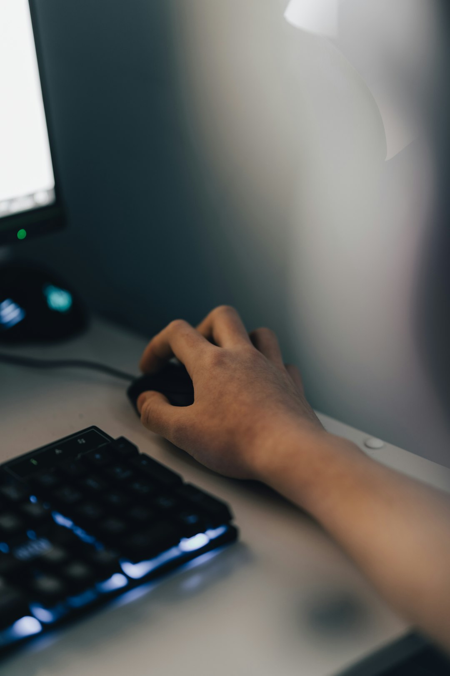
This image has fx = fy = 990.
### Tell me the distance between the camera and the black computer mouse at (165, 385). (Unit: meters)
0.848

